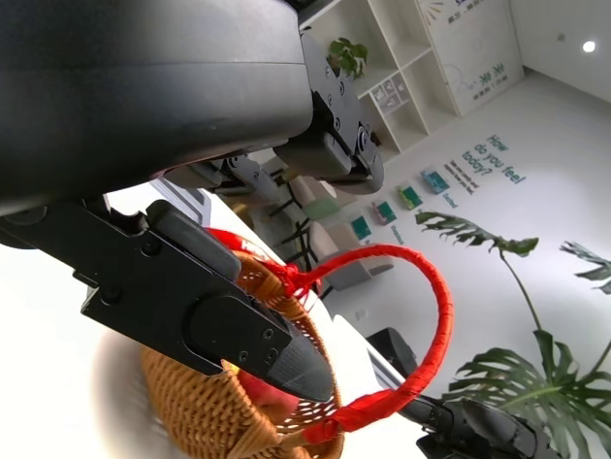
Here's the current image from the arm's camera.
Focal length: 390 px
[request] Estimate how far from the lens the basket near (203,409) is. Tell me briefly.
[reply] The z-distance from the camera to the basket near (203,409) is 23.1 cm.
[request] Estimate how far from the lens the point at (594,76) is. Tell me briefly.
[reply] The z-distance from the camera to the point at (594,76) is 288.9 cm.
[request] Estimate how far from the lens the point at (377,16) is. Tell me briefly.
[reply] The z-distance from the camera to the point at (377,16) is 341.8 cm.
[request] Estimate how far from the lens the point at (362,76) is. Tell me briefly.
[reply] The z-distance from the camera to the point at (362,76) is 375.1 cm.
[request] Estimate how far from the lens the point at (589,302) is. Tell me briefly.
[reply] The z-distance from the camera to the point at (589,302) is 226.6 cm.
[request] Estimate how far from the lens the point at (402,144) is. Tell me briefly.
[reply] The z-distance from the camera to the point at (402,144) is 416.8 cm.
